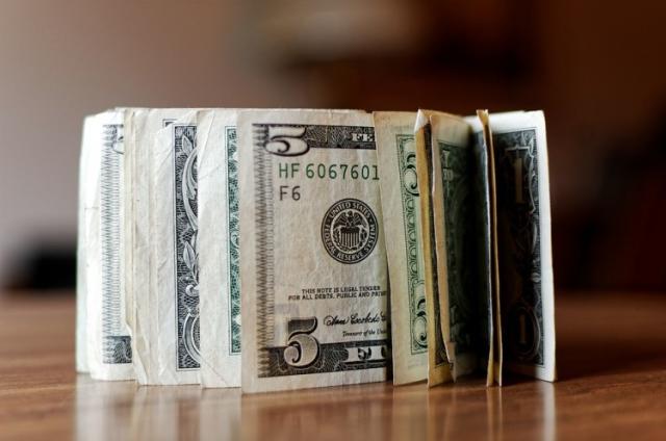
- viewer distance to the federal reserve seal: 30.8 centimetres
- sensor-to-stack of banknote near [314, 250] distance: 30.5 centimetres
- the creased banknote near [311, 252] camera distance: 30.4 centimetres
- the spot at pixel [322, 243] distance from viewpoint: 30.5 centimetres
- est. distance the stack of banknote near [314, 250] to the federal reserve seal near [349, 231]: 1.0 centimetres
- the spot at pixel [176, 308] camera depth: 30.7 centimetres
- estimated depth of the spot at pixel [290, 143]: 30.5 centimetres
